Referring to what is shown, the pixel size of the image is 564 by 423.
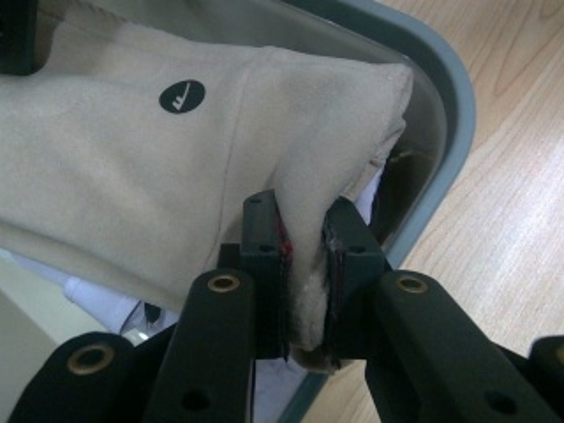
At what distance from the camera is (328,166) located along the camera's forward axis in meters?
0.097

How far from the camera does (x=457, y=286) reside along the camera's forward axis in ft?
0.588

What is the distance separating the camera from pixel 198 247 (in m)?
0.100

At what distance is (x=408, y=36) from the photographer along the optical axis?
0.117 m

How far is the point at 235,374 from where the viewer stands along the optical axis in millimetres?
51

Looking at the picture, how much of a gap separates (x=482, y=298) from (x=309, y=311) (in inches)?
4.85

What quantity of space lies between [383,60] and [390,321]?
3.18 inches

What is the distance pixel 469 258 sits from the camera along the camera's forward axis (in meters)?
0.182

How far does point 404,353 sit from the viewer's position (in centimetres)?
6.2

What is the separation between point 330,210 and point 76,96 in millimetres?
93

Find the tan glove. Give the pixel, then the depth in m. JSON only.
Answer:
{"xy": [106, 159], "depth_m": 0.115}

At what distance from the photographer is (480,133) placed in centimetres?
19.6

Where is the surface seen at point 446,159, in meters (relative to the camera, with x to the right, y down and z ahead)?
(0.043, -0.014, 0.104)

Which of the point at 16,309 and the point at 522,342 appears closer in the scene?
the point at 522,342

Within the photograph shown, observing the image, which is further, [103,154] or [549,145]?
[549,145]

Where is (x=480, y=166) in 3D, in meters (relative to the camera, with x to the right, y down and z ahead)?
(0.096, -0.022, 0.192)

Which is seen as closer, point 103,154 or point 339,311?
point 339,311

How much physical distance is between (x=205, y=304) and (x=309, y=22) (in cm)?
10.3
